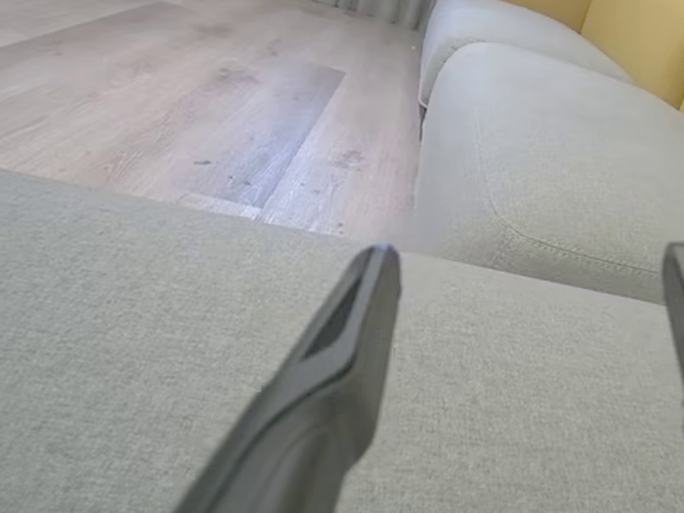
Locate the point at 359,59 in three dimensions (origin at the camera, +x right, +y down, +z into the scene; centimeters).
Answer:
(6.6, -75.3, 259.6)

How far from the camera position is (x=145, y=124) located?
1.540 metres

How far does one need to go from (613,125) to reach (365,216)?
0.563m

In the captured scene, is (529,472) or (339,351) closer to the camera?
(339,351)

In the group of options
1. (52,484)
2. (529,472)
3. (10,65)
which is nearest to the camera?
(52,484)

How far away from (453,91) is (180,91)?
835mm

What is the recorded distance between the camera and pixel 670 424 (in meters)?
0.301

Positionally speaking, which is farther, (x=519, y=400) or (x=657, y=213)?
(x=657, y=213)

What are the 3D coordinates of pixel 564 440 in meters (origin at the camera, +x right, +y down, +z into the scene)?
(0.094, 0.080, 0.281)

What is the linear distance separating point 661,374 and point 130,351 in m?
0.257

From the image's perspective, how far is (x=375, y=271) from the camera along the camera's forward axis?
0.100 meters

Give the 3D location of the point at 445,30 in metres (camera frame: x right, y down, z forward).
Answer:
(0.283, -0.642, 1.867)

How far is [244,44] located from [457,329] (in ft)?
7.111

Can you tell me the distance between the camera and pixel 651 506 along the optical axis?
0.252m

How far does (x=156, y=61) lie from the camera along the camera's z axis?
1.973 m

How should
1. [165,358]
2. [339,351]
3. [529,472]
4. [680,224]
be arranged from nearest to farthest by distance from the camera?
1. [339,351]
2. [529,472]
3. [165,358]
4. [680,224]

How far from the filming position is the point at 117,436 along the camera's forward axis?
10.08 inches

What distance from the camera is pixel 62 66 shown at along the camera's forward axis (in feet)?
5.748

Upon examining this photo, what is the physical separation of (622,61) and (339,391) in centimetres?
216.7

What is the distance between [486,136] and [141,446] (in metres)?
0.688

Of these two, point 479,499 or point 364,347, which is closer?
point 364,347

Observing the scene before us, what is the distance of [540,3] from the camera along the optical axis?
2599mm

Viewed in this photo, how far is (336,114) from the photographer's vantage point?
1.898 metres
